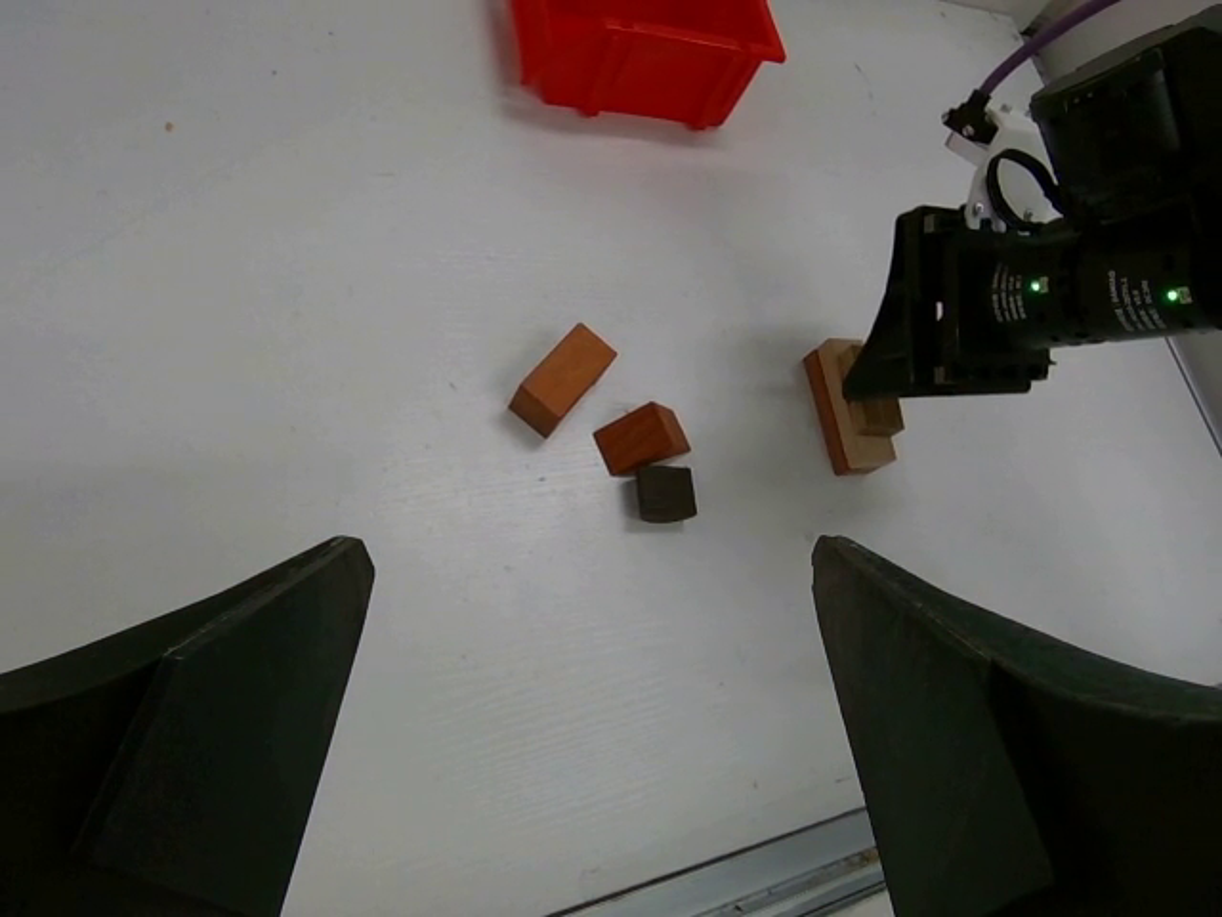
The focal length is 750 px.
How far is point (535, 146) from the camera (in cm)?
50.8
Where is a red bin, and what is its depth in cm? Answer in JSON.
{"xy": [655, 58], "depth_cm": 49.7}
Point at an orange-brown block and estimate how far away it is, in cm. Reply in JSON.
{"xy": [579, 362], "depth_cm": 42.6}
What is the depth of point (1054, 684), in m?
0.074
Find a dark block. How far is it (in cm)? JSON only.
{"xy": [663, 488], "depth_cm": 43.1}
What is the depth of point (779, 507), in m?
0.477
